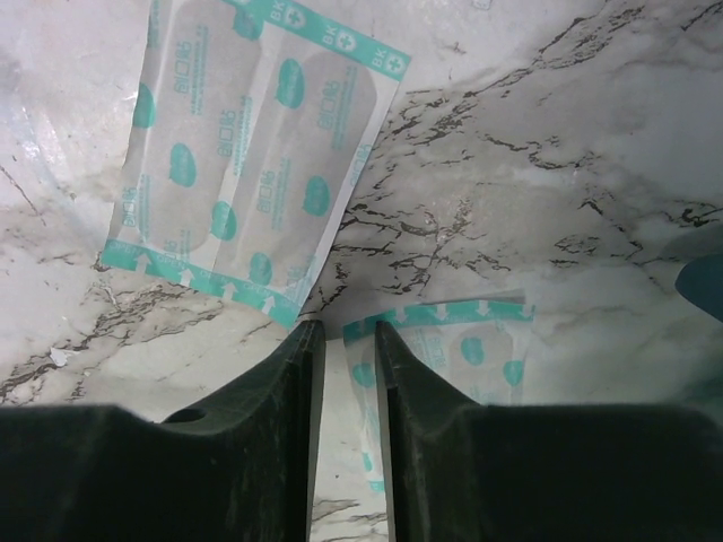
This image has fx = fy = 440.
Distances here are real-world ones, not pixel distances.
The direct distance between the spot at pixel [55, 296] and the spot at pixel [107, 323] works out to 1.8 centimeters.
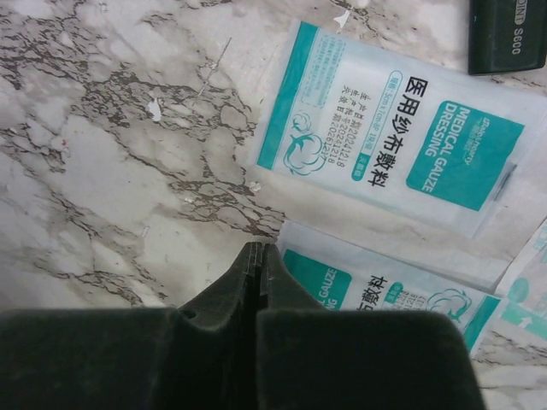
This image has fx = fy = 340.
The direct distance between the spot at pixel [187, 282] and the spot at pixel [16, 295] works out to 10.3 centimeters.
